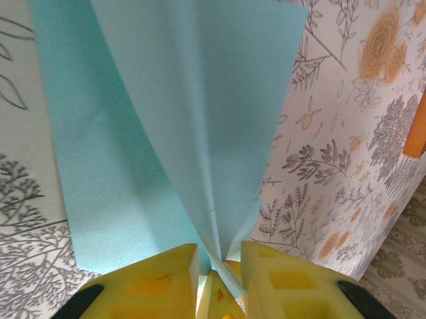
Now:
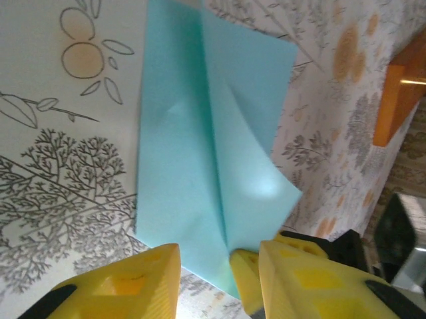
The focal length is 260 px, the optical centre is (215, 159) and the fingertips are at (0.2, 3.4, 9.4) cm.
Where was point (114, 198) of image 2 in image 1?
[29, 227]
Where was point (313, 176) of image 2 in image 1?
[323, 190]
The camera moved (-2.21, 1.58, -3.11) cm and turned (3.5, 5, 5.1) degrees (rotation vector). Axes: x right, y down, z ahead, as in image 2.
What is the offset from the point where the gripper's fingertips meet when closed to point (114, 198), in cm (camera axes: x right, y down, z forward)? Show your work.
In image 1: (29, 227)
Lens distortion: small
Without the rotation = (29, 227) rotated by (-3.5, -5, -5.1) degrees = (-4, 269)
Shift in x = -4 - 114 = -118 px
Pixels from centre = -4 - 215 = -219 px
Depth = (focal length × move right - pixels from centre × move ahead) / shift = (260 × (-2.21) - (-219) × (-3.11)) / (-118) = (-574.6 - 681.09) / (-118) = -1255.69 / (-118) = 10.6 cm
Right of the camera = (x - centre x) × depth / focal length = (114 - 215) × 10.6 / 260 = -4.1 cm
Down from the camera = (y - centre y) × depth / focal length = (198 - 159) × 10.6 / 260 = 1.6 cm
From the fingertips = (right, down, depth) - fingertips = (-4.1, 1.6, 10.6) - (0.2, 3.4, 9.4) = (-4.3, -1.8, 1.2) cm
Is that point where the fingertips would close? no
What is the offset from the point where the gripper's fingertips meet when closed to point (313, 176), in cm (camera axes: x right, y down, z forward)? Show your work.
In image 1: (323, 190)
Lens distortion: small
Without the rotation = (323, 190) rotated by (-3.5, -5, -5.1) degrees = (301, 196)
Shift in y = 196 - 176 = 20 px
Pixels from centre = 196 - 159 = 37 px
Depth = (focal length × move down - pixels from centre × move ahead) / shift = (260 × 1.58 - 37 × (-3.11)) / 20 = (410.8 - (-115.07)) / 20 = 525.87 / 20 = 26.3 cm
Right of the camera = (x - centre x) × depth / focal length = (313 - 215) × 26.3 / 260 = 9.9 cm
Down from the camera = (y - centre y) × depth / focal length = (176 - 159) × 26.3 / 260 = 1.7 cm
From the fingertips = (right, down, depth) - fingertips = (9.9, 1.7, 26.3) - (0.2, 3.4, 9.4) = (9.7, -1.7, 16.9) cm
Is that point where the fingertips would close? no
